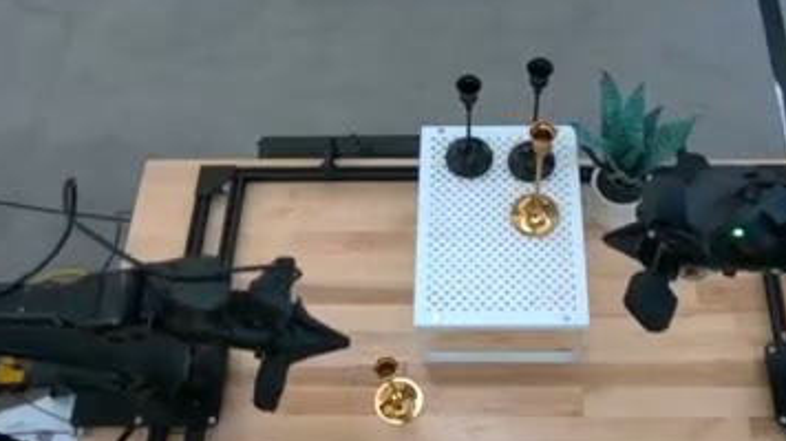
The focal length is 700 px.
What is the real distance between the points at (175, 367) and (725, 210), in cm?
70.8
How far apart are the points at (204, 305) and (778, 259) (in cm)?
59.1
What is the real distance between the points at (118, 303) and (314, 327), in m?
0.207
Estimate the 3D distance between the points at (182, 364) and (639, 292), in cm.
60.7
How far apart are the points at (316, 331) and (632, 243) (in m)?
0.370
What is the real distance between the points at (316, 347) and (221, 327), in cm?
10.7
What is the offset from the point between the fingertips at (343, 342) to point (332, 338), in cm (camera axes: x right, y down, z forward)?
-1.1, -0.6, -1.0
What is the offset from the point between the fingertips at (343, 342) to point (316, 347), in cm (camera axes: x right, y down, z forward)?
-2.8, 0.4, -1.5
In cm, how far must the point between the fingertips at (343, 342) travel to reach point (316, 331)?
3.3
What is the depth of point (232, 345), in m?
0.777
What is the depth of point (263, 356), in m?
0.781
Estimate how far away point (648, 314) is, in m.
0.670
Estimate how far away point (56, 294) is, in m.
0.755
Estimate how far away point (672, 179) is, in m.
0.652
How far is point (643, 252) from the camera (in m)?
0.705
